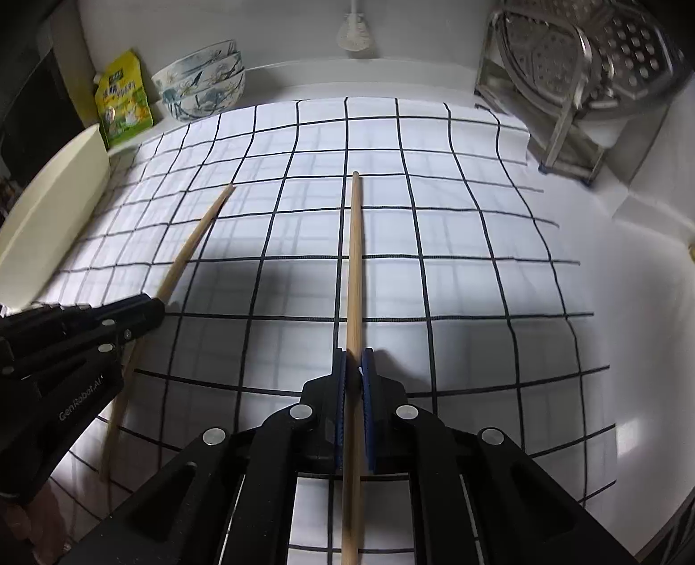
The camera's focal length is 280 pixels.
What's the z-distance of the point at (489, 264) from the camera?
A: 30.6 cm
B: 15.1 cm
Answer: B
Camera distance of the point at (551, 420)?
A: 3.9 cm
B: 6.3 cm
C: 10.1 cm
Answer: C
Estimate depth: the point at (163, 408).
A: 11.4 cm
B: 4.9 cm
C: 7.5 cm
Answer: A
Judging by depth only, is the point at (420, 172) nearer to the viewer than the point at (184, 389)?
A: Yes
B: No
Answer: B
